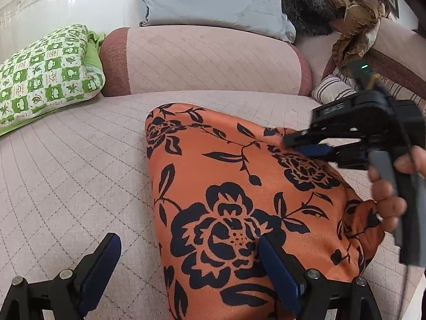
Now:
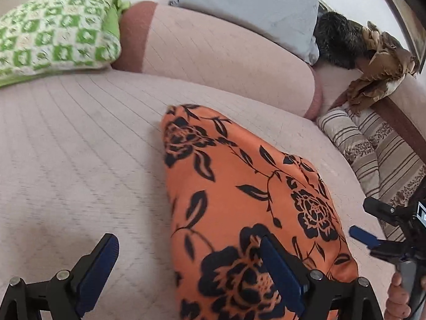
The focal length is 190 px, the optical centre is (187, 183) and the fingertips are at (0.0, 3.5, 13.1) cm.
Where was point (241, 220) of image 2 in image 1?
[208, 181]
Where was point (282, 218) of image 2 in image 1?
[262, 175]
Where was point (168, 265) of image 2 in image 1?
[156, 244]
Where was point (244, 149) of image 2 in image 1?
[219, 128]
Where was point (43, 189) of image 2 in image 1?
[52, 202]
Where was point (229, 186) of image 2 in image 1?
[196, 155]
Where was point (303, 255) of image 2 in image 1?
[296, 207]
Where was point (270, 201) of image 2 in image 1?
[246, 161]
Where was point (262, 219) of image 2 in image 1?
[234, 178]
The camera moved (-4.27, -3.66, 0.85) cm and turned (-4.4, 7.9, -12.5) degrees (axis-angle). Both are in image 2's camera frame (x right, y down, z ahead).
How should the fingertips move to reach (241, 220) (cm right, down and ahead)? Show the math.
Same point in image 1: (208, 181)
Lens distortion: small
Corrected for the turn = (208, 181) rotated by (4.4, -7.9, 12.5) degrees = (183, 168)
Shift in x = 183 − 241 = -58 px
Pixels from centre = 183 − 187 = -4 px
Depth = (focal length × move right − pixels from centre × move ahead) / shift = (190 × (-4.27) − (-4) × 0.85) / (-58) = (-811.3 − (-3.4)) / (-58) = -807.9 / (-58) = 13.9 cm
Right of the camera ≈ 4.1 cm
Down from the camera ≈ 2.9 cm
From the fingertips = (right, down, depth) − fingertips = (4.1, 2.9, 13.9) − (0.0, 3.5, 13.1) = (4.1, -0.6, 0.8) cm
Between the fingers? maybe
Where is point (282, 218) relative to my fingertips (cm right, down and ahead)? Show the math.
Same point in image 1: (262, 175)
Lens distortion: too large to triangulate
Estimated depth ≈ 15.5 cm
Right of the camera ≈ 8.6 cm
Down from the camera ≈ 3.2 cm
From the fingertips = (right, down, depth) − fingertips = (8.6, 3.2, 15.5) − (0.0, 3.5, 13.1) = (8.6, -0.3, 2.4) cm
Between the fingers? no
